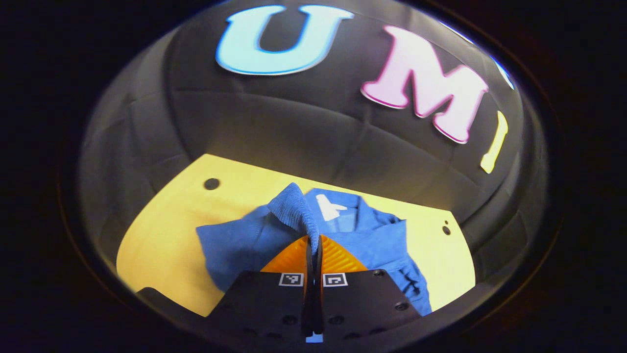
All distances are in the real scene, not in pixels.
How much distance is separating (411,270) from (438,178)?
0.36 m

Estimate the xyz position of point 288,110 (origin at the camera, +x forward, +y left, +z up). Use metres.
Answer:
(0.343, 0.058, 0.193)

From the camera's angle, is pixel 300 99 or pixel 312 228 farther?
pixel 300 99

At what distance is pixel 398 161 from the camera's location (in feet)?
1.35

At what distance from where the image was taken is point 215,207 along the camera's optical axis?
335mm

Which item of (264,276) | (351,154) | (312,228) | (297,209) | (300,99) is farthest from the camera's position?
(351,154)

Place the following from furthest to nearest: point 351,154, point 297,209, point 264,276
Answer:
1. point 351,154
2. point 297,209
3. point 264,276

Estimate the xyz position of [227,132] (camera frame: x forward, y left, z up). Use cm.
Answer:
(40.0, 25.7, 16.4)

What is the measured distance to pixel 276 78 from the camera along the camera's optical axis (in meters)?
0.28

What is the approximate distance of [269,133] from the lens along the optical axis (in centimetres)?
39.6

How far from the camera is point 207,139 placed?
1.398 feet

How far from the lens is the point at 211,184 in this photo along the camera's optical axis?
1.297ft

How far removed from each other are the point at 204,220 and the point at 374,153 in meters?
0.48

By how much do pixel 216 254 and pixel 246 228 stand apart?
92mm

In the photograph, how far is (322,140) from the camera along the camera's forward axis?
0.40 metres

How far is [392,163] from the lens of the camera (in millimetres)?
420

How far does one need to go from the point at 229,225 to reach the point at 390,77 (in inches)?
20.50

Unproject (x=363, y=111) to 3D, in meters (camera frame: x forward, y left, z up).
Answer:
(0.329, -0.121, 0.187)

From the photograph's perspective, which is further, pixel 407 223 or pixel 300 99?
pixel 407 223

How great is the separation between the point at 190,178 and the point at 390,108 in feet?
2.02

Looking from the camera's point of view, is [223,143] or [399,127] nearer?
[399,127]

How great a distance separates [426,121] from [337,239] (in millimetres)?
415

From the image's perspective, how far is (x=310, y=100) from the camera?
32.3 centimetres
